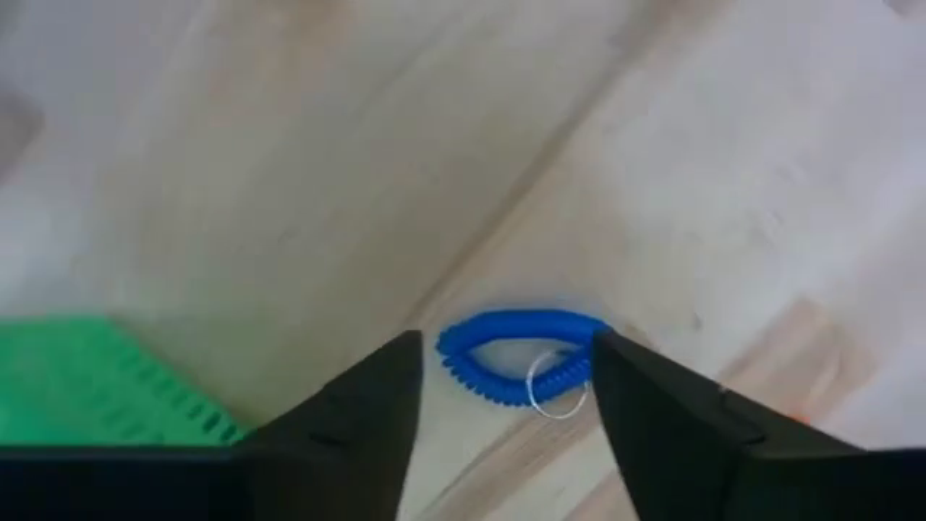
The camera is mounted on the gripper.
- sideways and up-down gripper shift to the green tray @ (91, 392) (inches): 4.8 left / 1.1 down
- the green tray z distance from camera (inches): 5.4
